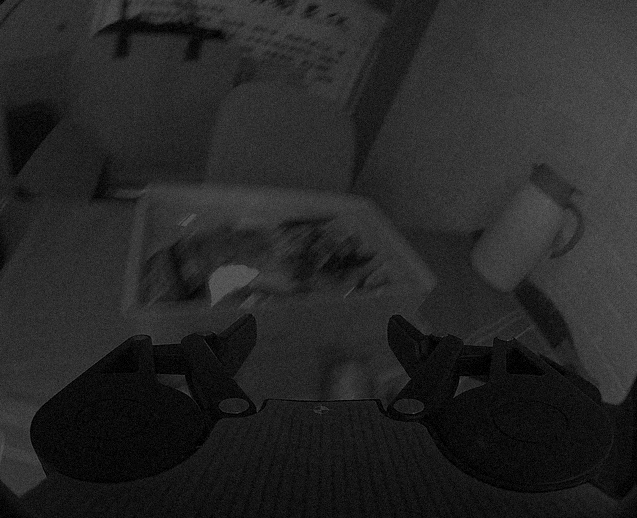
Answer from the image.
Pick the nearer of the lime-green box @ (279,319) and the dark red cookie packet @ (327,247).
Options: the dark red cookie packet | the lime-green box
the lime-green box
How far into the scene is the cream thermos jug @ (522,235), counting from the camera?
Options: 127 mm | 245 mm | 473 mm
473 mm
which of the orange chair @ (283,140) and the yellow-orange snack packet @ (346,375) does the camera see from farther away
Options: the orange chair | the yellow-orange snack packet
the orange chair
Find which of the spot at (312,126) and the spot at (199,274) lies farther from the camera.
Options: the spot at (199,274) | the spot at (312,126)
the spot at (312,126)
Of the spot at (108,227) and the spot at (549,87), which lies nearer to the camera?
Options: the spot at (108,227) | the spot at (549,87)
the spot at (108,227)
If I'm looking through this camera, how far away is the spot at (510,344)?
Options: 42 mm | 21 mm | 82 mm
82 mm
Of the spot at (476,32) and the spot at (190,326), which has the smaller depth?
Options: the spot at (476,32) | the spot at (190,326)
the spot at (190,326)
